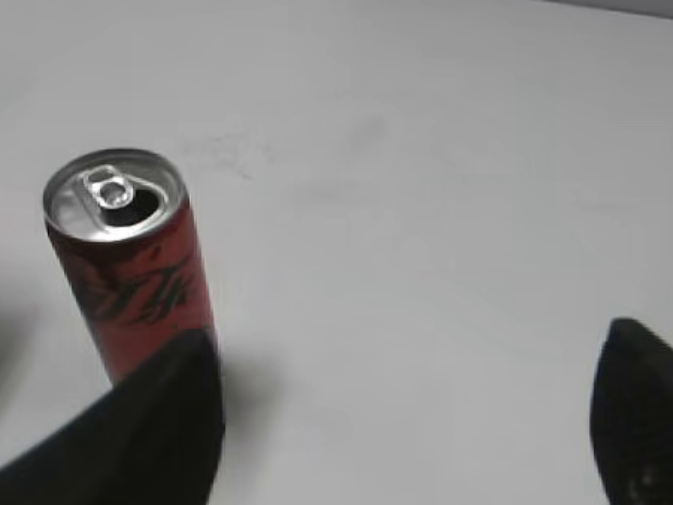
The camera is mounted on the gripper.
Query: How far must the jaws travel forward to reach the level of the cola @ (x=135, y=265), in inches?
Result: Approx. 5.9 inches.
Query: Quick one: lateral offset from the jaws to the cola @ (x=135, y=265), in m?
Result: 0.102 metres to the left, roughly.
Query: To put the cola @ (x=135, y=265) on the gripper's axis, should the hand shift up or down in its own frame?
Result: You'd move down.
